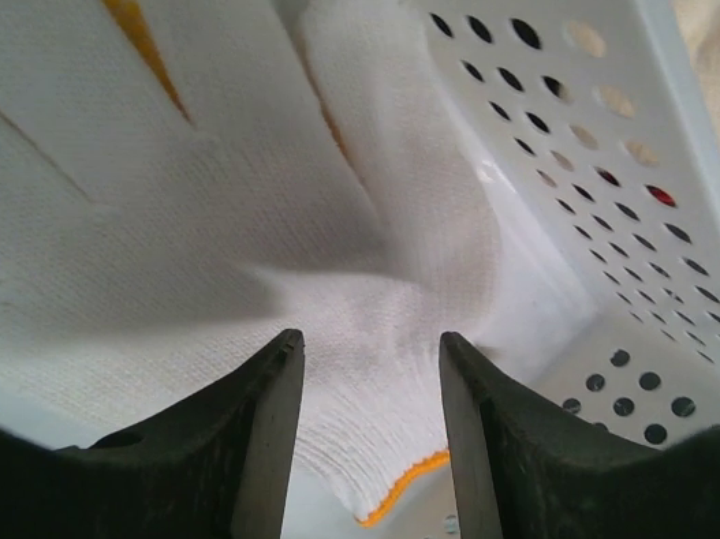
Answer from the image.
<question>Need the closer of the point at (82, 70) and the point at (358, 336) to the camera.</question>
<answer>the point at (82, 70)</answer>
